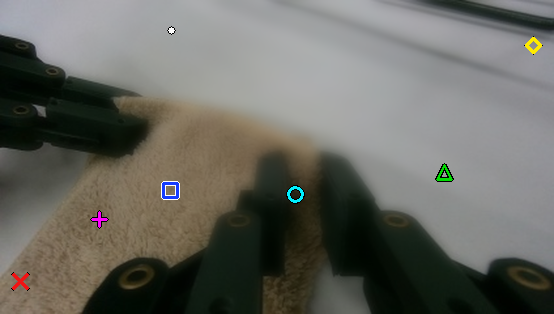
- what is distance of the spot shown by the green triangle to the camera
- It's roughly 10 cm from the lens.
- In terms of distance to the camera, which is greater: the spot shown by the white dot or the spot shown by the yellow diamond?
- The spot shown by the white dot is the farther one.
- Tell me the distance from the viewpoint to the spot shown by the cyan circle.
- I'd say 9 cm.
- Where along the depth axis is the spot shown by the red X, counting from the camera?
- The spot shown by the red X sits about 11 cm away.
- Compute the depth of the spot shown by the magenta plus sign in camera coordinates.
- The depth is 12 cm.
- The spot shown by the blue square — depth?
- About 11 cm from the camera.
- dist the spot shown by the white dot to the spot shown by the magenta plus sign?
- Just about 14 cm.
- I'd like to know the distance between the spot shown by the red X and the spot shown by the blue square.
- I'd say 7 cm.
